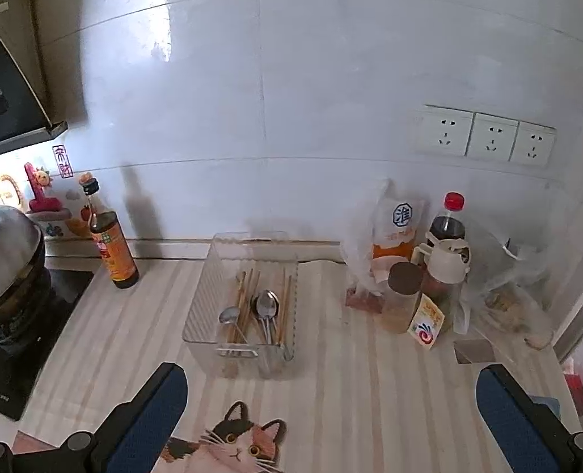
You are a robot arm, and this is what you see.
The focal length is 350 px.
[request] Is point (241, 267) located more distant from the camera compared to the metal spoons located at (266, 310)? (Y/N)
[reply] Y.
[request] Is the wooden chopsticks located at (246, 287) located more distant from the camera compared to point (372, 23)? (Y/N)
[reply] Y.
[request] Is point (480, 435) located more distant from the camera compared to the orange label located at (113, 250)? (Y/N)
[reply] N.
